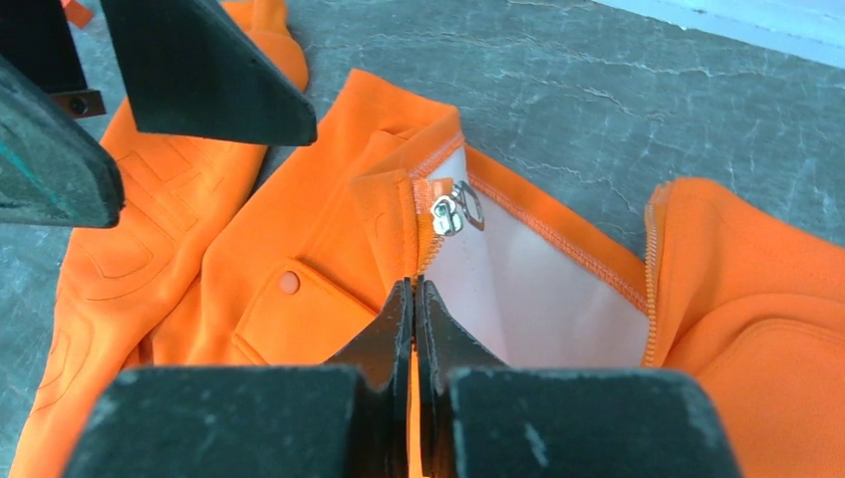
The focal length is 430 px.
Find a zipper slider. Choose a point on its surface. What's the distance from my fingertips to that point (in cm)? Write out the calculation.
Where the fingertips would meet: at (415, 289), depth: about 15.0 cm
Zipper slider: at (449, 218), depth: about 15.2 cm
Forward = object depth - fingertip depth = 15.2 - 15.0 = 0.2 cm
Right of the fingertips: about 1.2 cm
Down from the fingertips: about -2.5 cm
Total distance = sqrt(forward^2 + right^2 + down^2) = sqrt(0.2^2 + 1.2^2 + (-2.5)^2) = 2.8 cm
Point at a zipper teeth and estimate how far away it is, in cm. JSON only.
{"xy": [650, 208], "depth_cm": 22.2}
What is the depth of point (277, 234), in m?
0.297
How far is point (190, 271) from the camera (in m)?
0.307
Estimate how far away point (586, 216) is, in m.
0.247
